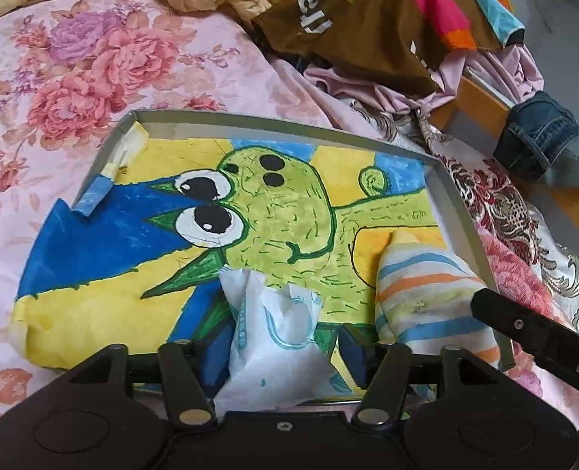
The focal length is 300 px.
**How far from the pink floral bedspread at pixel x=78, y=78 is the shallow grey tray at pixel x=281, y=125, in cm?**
Roughly 31.4 cm.

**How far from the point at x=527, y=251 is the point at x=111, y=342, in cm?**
Roughly 38.7 cm.

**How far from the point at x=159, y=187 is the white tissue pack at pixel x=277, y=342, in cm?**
Roughly 19.3 cm.

